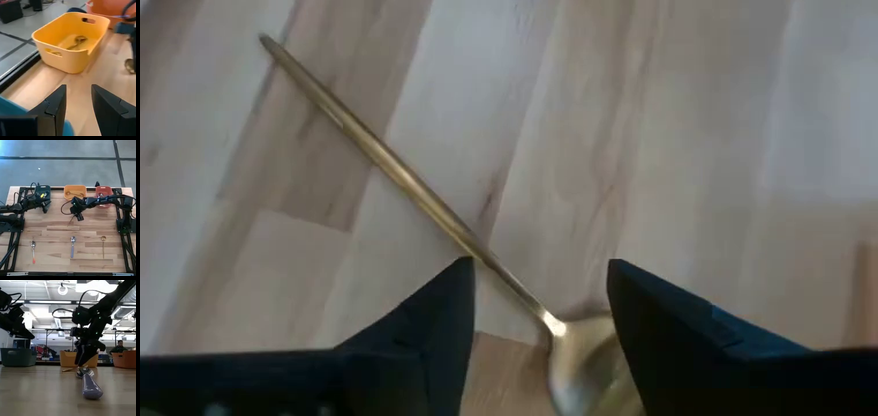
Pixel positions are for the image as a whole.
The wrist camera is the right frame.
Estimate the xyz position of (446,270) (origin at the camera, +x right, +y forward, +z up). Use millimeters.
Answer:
(-17, 91, -15)

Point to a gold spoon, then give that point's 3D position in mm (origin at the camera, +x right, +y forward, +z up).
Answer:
[584,364], at (23, 125, -52)

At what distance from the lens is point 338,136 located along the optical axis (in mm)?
125

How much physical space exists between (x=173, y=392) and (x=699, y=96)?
0.160m

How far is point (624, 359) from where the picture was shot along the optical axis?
0.125 metres

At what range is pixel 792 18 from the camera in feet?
0.495

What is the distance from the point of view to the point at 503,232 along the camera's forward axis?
0.128 metres

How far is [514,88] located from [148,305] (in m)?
0.134

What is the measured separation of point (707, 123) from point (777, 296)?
0.227 ft

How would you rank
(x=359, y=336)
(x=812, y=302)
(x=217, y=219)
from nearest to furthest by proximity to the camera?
(x=359, y=336) < (x=217, y=219) < (x=812, y=302)

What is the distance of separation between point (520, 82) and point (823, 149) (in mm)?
122

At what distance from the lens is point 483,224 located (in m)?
0.127

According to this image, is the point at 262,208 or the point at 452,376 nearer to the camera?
the point at 452,376

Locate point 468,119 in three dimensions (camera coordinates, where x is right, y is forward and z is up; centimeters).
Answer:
(-1.7, 13.1, 3.1)

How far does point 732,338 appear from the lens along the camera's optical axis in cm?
6.2

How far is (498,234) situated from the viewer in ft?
0.418

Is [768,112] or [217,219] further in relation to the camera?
[768,112]

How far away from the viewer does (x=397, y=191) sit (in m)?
0.125
